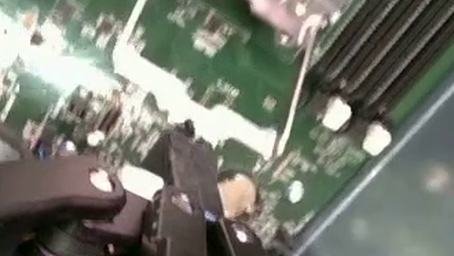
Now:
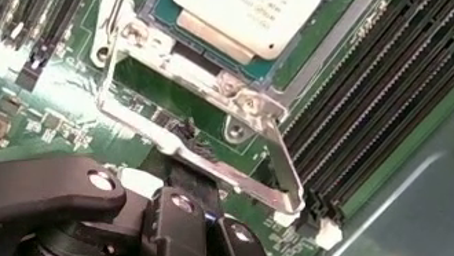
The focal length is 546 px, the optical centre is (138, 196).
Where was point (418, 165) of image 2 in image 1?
out of view
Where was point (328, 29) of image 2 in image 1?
out of view
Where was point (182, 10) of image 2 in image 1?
out of view
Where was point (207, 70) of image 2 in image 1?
out of view
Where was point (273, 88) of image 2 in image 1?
out of view
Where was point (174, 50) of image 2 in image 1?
out of view
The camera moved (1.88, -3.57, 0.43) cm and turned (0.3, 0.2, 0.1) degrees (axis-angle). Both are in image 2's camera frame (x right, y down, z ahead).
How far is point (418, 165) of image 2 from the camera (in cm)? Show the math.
In image 1: out of view, so can't triangulate
Estimated depth ≈ 20.3 cm
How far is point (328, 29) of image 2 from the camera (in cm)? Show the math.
In image 1: out of view, so can't triangulate
Estimated depth ≈ 18.2 cm
